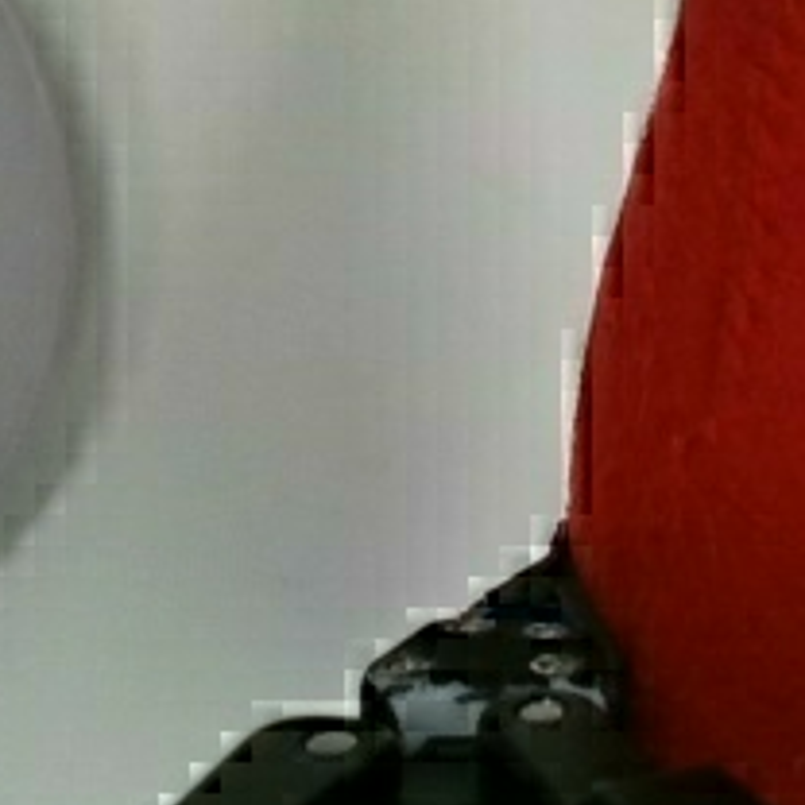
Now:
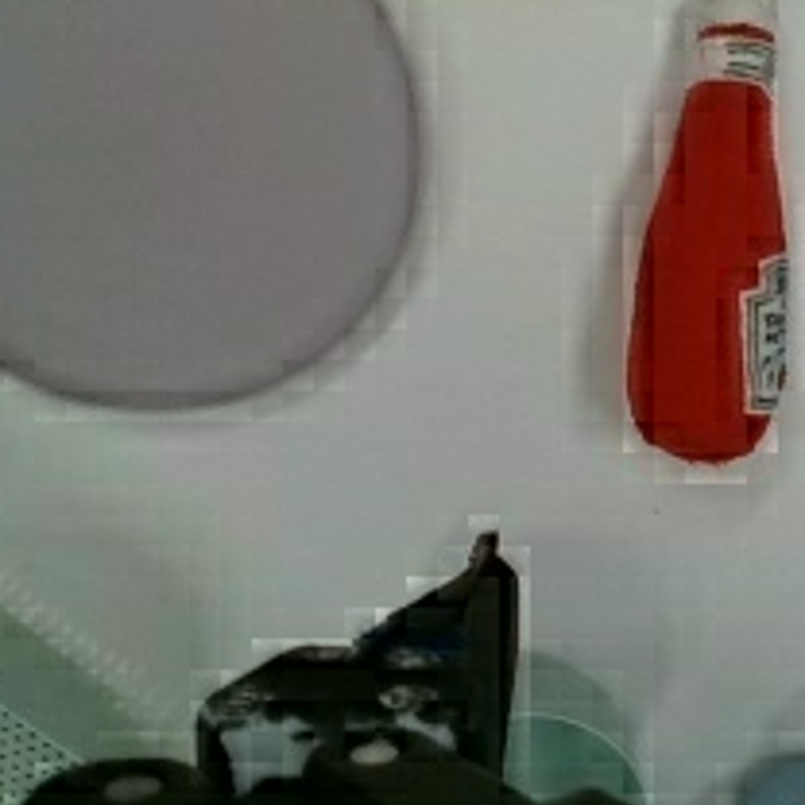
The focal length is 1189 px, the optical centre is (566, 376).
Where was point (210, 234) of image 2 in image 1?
out of view
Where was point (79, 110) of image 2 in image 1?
out of view
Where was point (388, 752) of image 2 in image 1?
on the gripper
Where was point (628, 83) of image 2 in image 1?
out of view
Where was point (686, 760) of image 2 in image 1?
out of view
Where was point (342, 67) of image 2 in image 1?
out of view
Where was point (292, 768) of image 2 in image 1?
on the gripper
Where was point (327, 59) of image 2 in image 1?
out of view
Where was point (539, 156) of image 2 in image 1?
out of view
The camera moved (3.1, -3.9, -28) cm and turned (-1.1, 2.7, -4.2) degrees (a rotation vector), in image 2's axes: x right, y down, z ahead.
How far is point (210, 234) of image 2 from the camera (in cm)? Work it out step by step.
Same point in image 1: out of view, so can't triangulate
Estimated depth ≈ 46.4 cm
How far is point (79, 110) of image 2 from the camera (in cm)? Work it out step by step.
Same point in image 1: out of view, so can't triangulate
Estimated depth ≈ 44.8 cm
